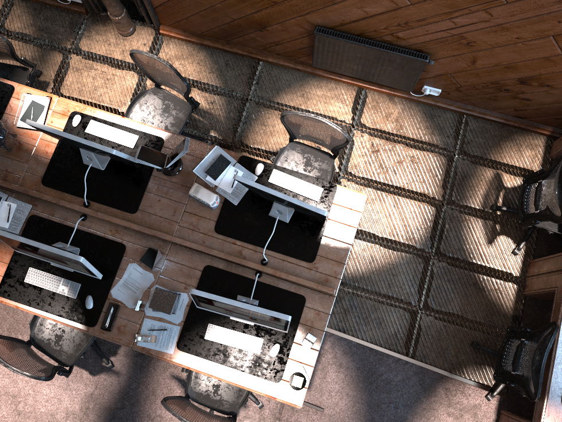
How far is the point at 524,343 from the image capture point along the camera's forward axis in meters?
3.97

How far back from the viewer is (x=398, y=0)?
3825mm

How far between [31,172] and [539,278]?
4.42m

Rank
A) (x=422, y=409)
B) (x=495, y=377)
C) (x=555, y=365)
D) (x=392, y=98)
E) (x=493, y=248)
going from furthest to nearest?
(x=392, y=98)
(x=493, y=248)
(x=422, y=409)
(x=495, y=377)
(x=555, y=365)

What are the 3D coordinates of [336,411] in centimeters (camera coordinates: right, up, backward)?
(49, -177, -448)

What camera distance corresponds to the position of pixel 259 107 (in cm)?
512

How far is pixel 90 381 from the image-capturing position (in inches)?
180

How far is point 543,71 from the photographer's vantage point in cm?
413

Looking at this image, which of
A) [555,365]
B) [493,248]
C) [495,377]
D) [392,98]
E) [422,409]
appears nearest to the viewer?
[555,365]

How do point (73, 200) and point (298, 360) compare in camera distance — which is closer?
point (298, 360)

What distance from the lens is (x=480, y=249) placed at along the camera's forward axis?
4.77m

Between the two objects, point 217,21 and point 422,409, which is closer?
point 422,409

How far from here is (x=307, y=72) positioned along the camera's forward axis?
518cm

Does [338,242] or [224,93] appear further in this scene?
[224,93]

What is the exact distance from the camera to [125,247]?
13.4 feet

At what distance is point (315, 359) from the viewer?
3.87 meters

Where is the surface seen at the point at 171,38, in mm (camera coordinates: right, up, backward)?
(-1129, 1778, -5304)

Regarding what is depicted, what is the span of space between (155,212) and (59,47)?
2.42m

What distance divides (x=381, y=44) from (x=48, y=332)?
145 inches

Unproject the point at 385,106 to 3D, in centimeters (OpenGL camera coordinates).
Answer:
(104, 104, -510)

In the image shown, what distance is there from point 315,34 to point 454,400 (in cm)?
342

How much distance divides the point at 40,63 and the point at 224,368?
12.0ft

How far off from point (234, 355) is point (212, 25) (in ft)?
10.1
